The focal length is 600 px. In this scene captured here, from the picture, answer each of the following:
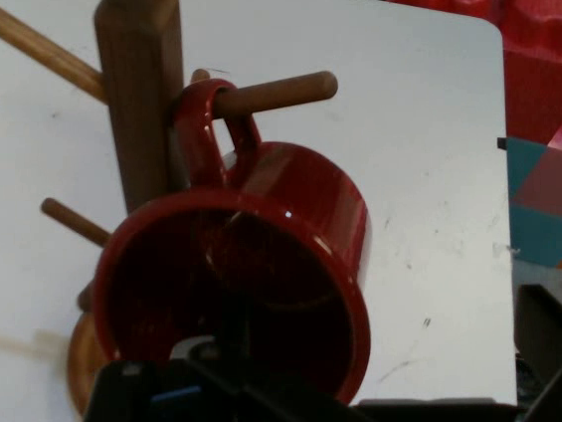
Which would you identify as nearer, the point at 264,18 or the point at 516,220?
the point at 264,18

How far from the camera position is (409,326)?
0.481m

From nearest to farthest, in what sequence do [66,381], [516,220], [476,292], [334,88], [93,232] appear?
[334,88], [93,232], [66,381], [476,292], [516,220]

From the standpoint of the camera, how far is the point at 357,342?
198mm

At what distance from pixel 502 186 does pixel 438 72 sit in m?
0.159

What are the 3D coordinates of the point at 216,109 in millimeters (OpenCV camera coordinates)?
(-23, -36, 215)

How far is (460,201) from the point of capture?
558mm

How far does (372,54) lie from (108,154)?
0.309 meters

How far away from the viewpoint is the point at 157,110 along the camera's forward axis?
0.209 meters

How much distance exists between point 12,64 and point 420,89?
0.423 m

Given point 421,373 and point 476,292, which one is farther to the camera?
point 476,292

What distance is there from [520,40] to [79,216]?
71.7cm

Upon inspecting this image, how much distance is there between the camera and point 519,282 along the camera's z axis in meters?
1.189

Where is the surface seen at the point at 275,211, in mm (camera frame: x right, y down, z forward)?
(-2, 0, 191)

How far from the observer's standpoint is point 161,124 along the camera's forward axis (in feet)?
0.703

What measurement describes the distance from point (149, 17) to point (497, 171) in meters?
0.470

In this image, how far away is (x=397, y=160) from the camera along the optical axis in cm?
58.1

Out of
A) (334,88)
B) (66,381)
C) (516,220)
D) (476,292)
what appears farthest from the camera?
(516,220)

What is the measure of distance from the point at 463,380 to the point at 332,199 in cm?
29.6

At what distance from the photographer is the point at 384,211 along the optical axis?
1.789ft

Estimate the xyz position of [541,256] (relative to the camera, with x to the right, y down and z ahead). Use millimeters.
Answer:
(503, 87, 1184)

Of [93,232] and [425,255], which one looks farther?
[425,255]

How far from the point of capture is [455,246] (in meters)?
0.529
